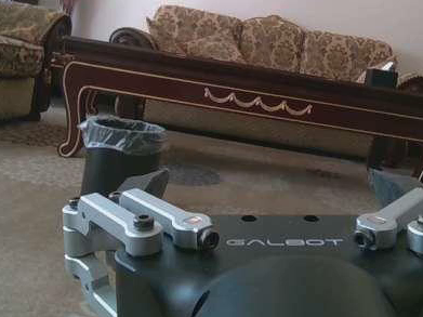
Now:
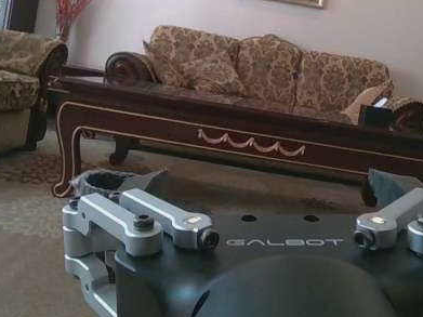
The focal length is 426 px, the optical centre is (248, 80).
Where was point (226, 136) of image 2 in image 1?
[233, 96]
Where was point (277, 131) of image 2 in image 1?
[284, 91]
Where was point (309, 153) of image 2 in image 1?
[316, 112]
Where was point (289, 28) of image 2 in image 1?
[292, 9]
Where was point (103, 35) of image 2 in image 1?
[105, 17]
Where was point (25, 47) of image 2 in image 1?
[29, 16]
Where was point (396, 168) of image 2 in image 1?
[403, 127]
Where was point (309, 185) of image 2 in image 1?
[314, 159]
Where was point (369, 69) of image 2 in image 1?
[372, 49]
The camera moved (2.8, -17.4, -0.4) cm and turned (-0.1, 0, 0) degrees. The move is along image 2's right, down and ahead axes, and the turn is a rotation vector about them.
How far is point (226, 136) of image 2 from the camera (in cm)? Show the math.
Same point in image 1: (233, 96)
Lens distortion: small
Without the rotation = (233, 96) rotated by (0.1, 0, 0) degrees = (233, 95)
Disparity in y = 95 - 136 = -41 px
Pixels from centre = 95 - 80 = 15 px
Depth = (focal length * move down - pixels from centre * move ahead) / disparity = (426 * (-17.4) - 15 * (-0.4)) / (-41) = (-7412.4 - (-6)) / (-41) = -7406.4 / (-41) = 180.6 cm
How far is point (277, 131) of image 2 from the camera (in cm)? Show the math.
Same point in image 1: (284, 91)
Lens distortion: small
Without the rotation = (284, 91) rotated by (0.1, 0, 0) degrees = (284, 90)
Disparity in y = 90 - 131 = -41 px
Pixels from centre = 90 - 80 = 10 px
Depth = (focal length * move down - pixels from centre * move ahead) / disparity = (426 * (-17.4) - 10 * (-0.4)) / (-41) = (-7412.4 - (-4)) / (-41) = -7408.4 / (-41) = 180.7 cm
